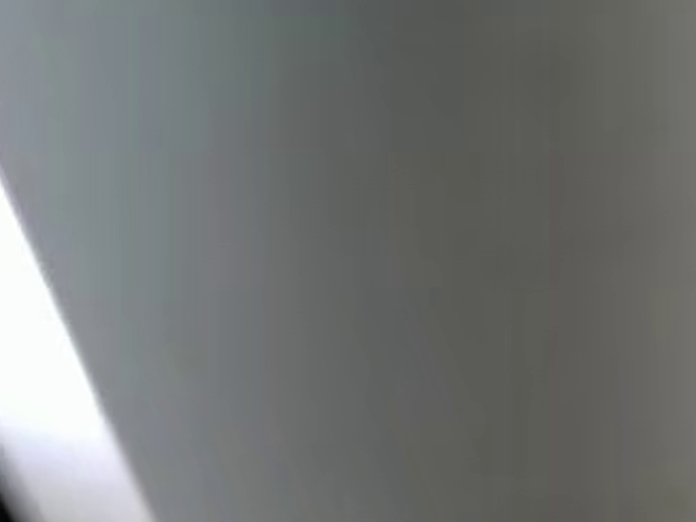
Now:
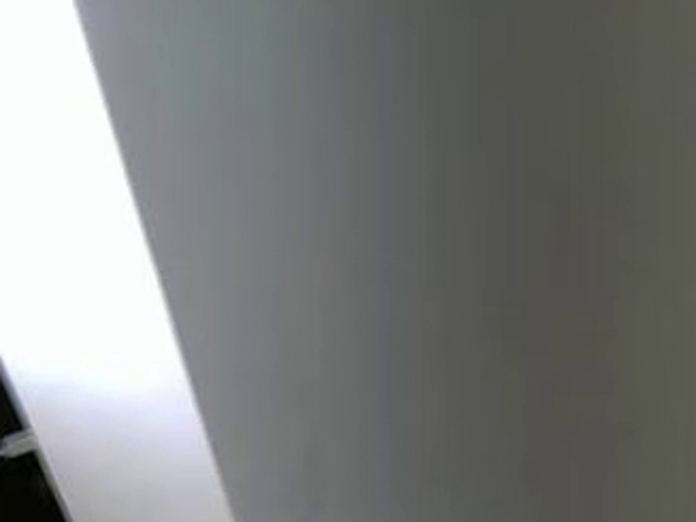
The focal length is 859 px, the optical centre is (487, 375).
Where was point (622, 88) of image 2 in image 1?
out of view
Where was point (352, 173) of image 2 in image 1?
out of view
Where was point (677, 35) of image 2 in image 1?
out of view
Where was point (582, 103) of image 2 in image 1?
out of view
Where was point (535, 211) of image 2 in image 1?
out of view
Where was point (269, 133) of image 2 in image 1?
out of view
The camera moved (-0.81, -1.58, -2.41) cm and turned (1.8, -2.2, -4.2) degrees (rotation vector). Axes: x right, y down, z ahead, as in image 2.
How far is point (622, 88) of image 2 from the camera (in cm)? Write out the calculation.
In image 1: out of view, so can't triangulate
Depth by eye ≈ 4.6 cm
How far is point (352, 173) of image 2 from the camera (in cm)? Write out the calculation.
In image 1: out of view, so can't triangulate
Depth by eye ≈ 4.8 cm
